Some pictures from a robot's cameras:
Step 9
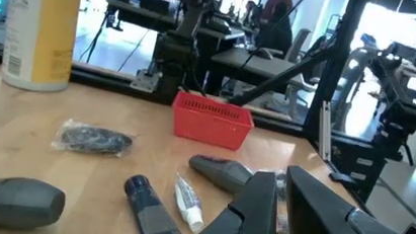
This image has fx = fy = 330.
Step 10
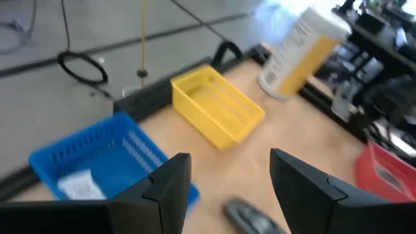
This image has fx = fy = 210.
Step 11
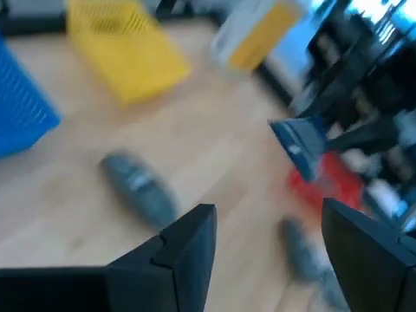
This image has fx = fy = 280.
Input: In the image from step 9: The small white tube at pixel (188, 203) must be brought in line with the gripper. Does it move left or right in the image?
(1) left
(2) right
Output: (2) right
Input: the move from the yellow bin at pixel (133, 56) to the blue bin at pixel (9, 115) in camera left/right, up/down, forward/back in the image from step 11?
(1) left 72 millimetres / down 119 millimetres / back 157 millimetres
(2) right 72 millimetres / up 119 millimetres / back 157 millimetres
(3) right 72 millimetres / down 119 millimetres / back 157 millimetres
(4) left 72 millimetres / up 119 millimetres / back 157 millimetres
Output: (1) left 72 millimetres / down 119 millimetres / back 157 millimetres
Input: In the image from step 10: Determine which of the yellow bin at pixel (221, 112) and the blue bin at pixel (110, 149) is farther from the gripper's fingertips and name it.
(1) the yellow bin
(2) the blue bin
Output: (1) the yellow bin
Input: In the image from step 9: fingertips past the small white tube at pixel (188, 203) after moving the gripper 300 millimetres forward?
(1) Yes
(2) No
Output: (1) Yes
